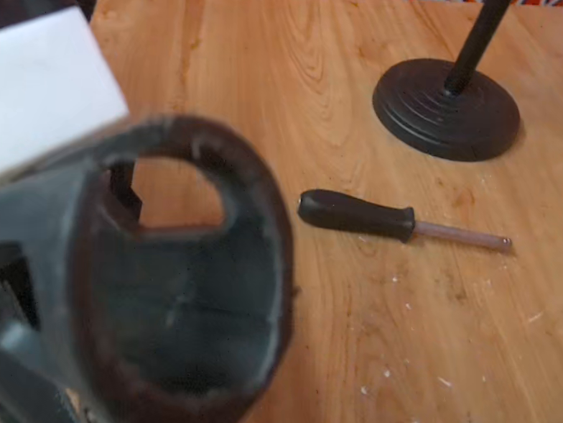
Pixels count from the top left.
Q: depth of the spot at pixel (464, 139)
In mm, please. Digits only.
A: 427
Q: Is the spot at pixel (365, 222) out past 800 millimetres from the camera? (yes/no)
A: No.
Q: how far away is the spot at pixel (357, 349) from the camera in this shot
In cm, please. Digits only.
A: 30.1
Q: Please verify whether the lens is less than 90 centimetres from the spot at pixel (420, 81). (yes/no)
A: Yes.
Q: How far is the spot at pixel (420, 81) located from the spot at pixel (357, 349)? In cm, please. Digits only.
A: 25.0
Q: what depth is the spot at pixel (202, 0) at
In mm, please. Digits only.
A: 536
